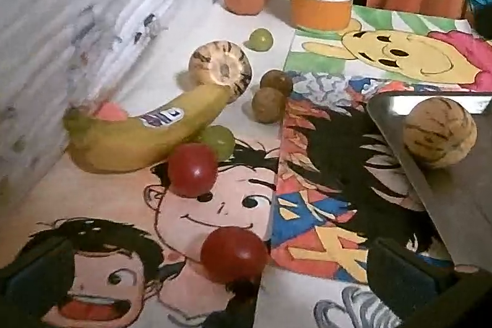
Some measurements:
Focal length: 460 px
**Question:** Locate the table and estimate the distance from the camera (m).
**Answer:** (315, 296), 0.21 metres

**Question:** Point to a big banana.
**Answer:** (148, 129)

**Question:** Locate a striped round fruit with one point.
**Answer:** (439, 140)

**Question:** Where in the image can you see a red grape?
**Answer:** (233, 254)

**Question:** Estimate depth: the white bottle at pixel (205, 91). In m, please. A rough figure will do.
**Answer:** not in this picture

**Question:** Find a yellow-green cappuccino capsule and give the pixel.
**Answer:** not in frame

